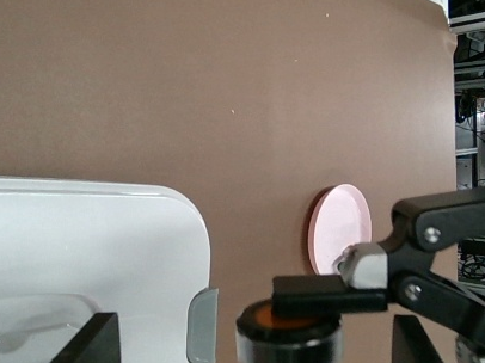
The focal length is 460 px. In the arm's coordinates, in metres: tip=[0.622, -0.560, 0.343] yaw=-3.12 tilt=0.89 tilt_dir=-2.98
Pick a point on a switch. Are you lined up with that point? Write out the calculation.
Switch: at (287, 337)
Going straight down, the gripper lands at: (29, 273)
Gap right in the image: about 0.015 m
Gap up in the image: about -0.002 m
Image right, in the arm's axes = (cos(yaw), sin(yaw)) = (cos(-3.12), sin(-3.12)) = (-1.000, -0.022)
Image up, in the arm's axes = (-sin(yaw), cos(yaw)) = (0.022, -1.000)
Move = gap right * image right + gap up * image up = 0.015 * (-1.000, -0.022) + (-0.002) * (0.022, -1.000) = (-0.015, 0.002) m
New position = tip + move = (0.622, -0.560) + (-0.015, 0.002) = (0.607, -0.558) m
Length of the move = sqrt((-0.015)^2 + 0.002^2) = 0.015 m
Lined up (within 0.02 m)? 0.015 < 0.02, so yes
